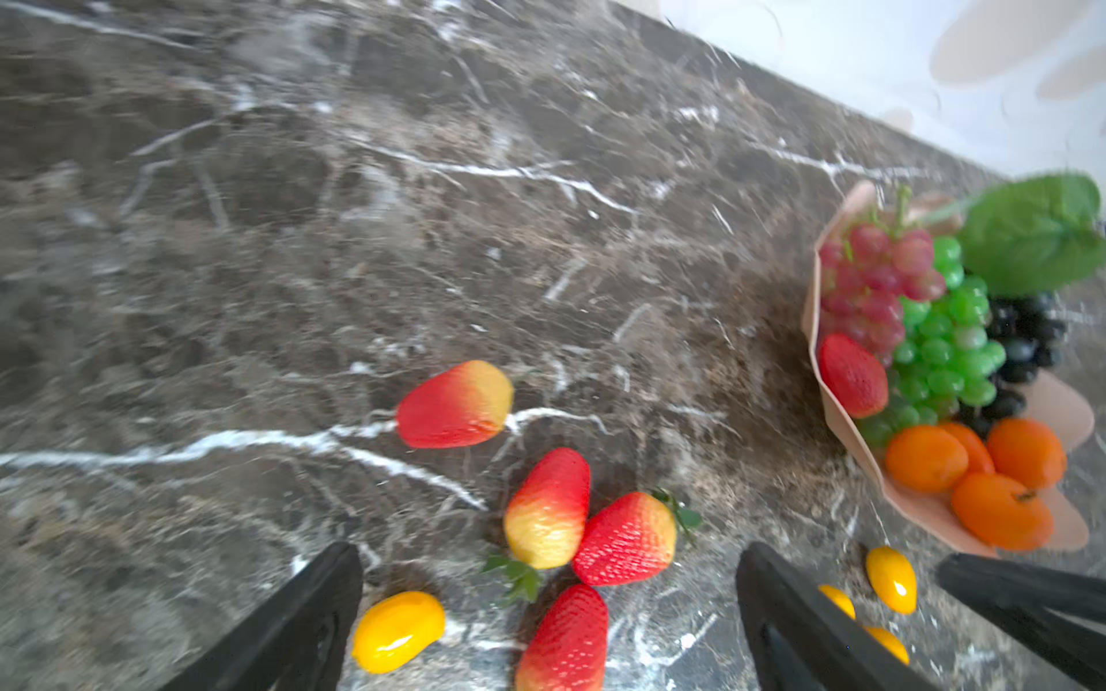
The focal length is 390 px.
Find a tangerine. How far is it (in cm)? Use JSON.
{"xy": [927, 456], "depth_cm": 25.2}
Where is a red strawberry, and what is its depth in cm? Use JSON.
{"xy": [562, 663], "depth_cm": 18.2}
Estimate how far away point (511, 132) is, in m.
0.286
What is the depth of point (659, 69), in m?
0.352
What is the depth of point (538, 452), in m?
0.233
